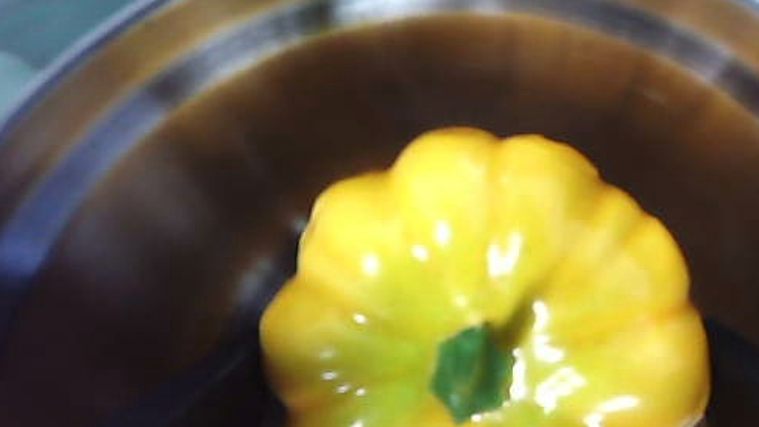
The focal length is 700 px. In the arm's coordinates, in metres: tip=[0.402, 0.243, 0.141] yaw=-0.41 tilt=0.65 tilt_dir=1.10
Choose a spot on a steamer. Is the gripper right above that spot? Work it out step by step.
Steamer: pixel (156, 184)
Going straight down, the gripper lands at: (487, 348)
Error right in the image ~ -0.054 m
Error up in the image ~ 0.023 m
Image right, in the arm's axes = (cos(yaw), sin(yaw)) = (cos(-0.41), sin(-0.41)) = (0.917, -0.399)
Image up, in the arm's axes = (-sin(yaw), cos(yaw)) = (0.399, 0.917)
Move = error right * image right + error up * image up = -0.054 * (0.917, -0.399) + 0.023 * (0.399, 0.917) = (-0.040, 0.043) m
New position = tip + move = (0.402, 0.243) + (-0.040, 0.043) = (0.362, 0.286) m
Distance to move = sqrt((-0.040)**2 + 0.043**2) = 0.059 m
Lined up (within 0.02 m)? 0.059 >= 0.02, so no
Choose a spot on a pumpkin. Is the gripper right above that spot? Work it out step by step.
Pumpkin: pixel (483, 337)
Going straight down, the gripper lands at: (487, 348)
Error right in the image ~ -0.002 m
Error up in the image ~ 0.000 m
Image right, in the arm's axes = (cos(yaw), sin(yaw)) = (cos(-0.41), sin(-0.41)) = (0.917, -0.399)
Image up, in the arm's axes = (-sin(yaw), cos(yaw)) = (0.399, 0.917)
Move = error right * image right + error up * image up = -0.002 * (0.917, -0.399) + 0.000 * (0.399, 0.917) = (-0.002, 0.001) m
New position = tip + move = (0.402, 0.243) + (-0.002, 0.001) = (0.400, 0.244) m
Distance to move = sqrt((-0.002)**2 + 0.001**2) = 0.002 m
Lined up (within 0.02 m)? 0.002 < 0.02, so yes
